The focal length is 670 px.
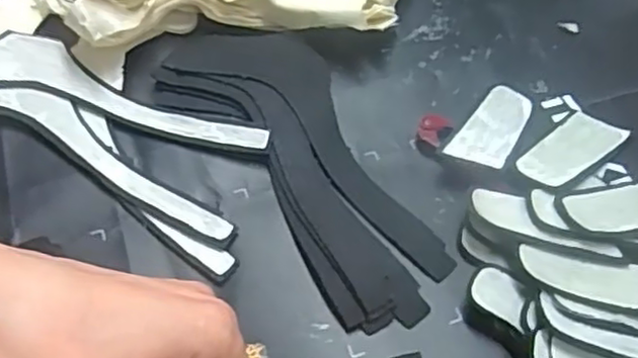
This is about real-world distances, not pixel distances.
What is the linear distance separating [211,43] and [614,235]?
238 mm

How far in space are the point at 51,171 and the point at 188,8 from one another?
0.401 feet

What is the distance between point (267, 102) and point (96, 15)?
99 mm

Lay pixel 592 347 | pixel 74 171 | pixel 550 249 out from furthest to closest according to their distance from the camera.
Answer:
pixel 74 171
pixel 550 249
pixel 592 347

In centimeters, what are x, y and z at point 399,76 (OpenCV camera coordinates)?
(4.5, -5.8, 37.9)

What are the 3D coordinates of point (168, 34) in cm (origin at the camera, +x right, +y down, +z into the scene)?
(-8.8, -8.4, 39.4)

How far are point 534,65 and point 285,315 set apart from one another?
206 millimetres

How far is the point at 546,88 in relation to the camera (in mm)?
376

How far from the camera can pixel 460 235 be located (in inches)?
12.64

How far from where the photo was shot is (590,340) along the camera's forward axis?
279mm

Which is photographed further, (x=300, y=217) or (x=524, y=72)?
(x=524, y=72)

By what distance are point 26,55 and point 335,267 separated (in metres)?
0.214

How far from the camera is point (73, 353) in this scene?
21.1 cm

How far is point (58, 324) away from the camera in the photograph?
0.213 m

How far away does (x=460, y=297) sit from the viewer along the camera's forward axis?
11.99 inches

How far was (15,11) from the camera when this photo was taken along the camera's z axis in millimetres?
395

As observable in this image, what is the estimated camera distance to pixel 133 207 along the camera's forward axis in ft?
1.089

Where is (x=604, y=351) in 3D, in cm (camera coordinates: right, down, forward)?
(11.7, 7.1, 27.7)

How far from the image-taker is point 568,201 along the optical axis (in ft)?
1.049

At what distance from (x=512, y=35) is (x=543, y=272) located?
16.4 centimetres

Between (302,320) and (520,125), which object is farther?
(520,125)

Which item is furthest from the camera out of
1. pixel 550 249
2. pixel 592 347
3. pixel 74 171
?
pixel 74 171

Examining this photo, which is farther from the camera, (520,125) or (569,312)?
(520,125)
